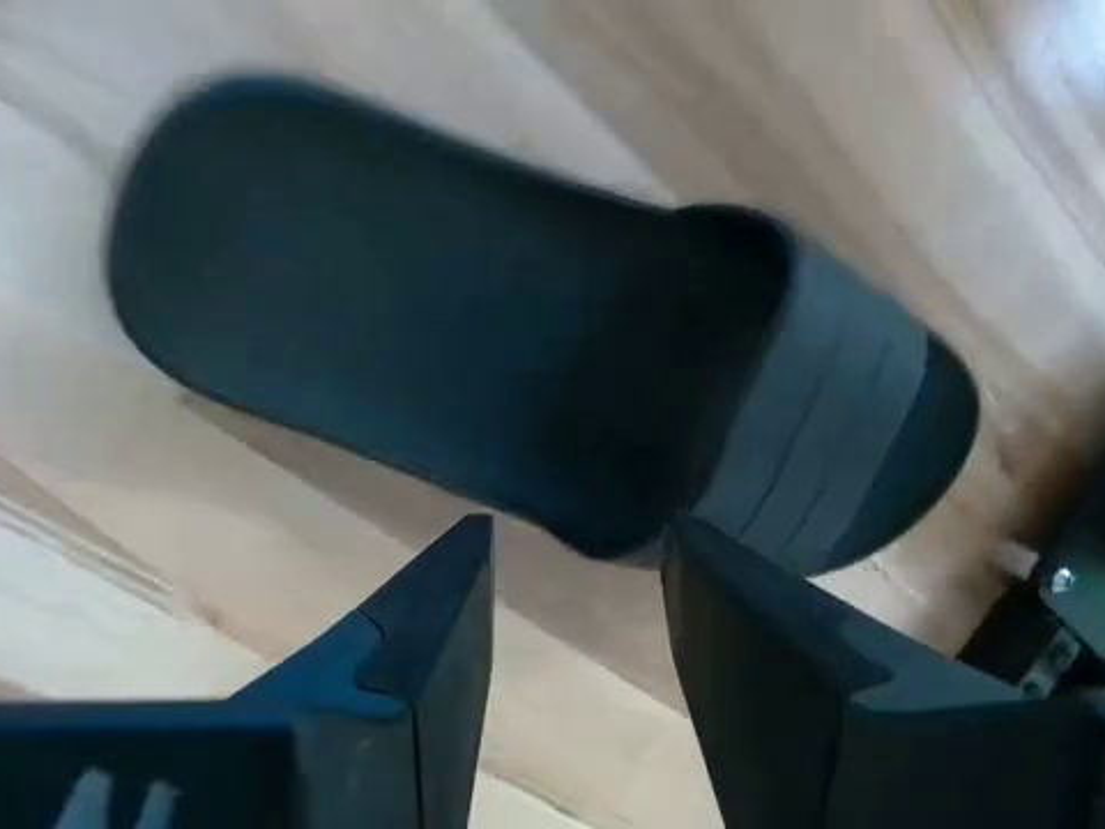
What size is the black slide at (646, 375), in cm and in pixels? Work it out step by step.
Physical size: about 25.4 cm
Edge pixels: (114, 222), (958, 466)
Size in the image = sqrt((958 - 114)^2 + (466 - 222)^2) = 879 px
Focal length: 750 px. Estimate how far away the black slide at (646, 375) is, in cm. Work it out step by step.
Distance from the camera = focal length * physical size / size in the image = 750 * 25.4 / 879 = 21.7 cm
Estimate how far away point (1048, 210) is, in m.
0.271
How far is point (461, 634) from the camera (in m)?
0.071
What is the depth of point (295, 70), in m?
0.189
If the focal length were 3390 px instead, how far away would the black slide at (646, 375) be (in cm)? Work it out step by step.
Distance from the camera = focal length * physical size / size in the image = 3390 * 25.4 / 879 = 98.0 cm
